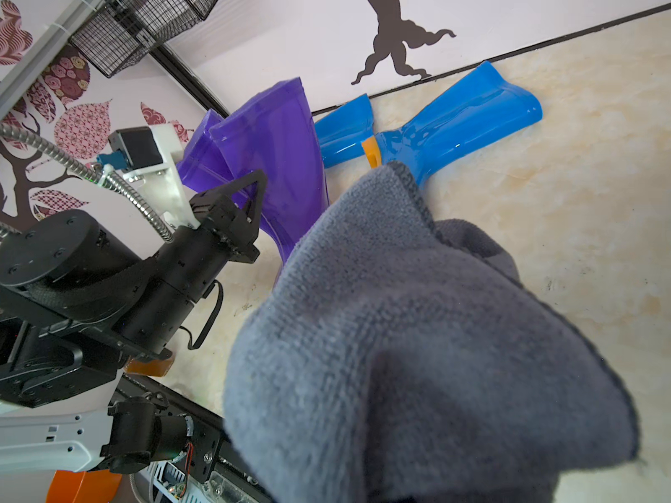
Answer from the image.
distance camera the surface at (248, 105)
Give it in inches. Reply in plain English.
That's 13.2 inches.
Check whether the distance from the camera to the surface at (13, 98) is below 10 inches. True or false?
false
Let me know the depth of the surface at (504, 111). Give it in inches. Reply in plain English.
17.6 inches, roughly.
